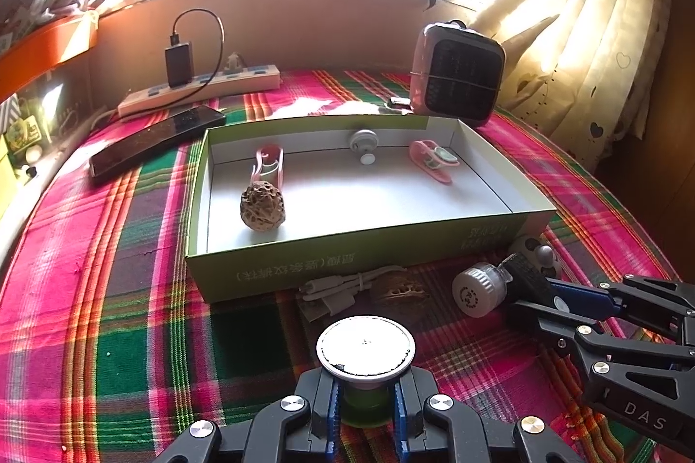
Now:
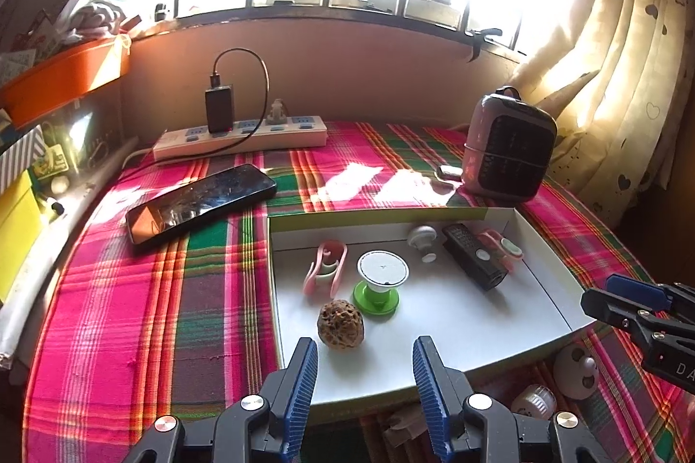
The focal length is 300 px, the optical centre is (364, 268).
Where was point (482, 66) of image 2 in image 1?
[440, 14]
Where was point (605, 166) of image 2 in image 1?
[575, 112]
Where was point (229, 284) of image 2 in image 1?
[171, 194]
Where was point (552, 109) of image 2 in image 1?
[511, 51]
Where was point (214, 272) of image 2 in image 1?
[159, 187]
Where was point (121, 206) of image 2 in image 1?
[87, 156]
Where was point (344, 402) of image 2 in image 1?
[244, 252]
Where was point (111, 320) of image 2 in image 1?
[66, 241]
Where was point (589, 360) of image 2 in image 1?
[545, 248]
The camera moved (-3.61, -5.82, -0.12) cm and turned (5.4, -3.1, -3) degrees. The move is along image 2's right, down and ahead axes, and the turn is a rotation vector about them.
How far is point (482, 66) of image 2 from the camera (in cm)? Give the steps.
In image 1: (440, 14)
Lens distortion: too large to triangulate
Depth by eye ≈ 48.4 cm
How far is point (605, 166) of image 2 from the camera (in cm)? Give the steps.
In image 1: (575, 112)
Lens distortion: too large to triangulate
Depth by eye ≈ 59.4 cm
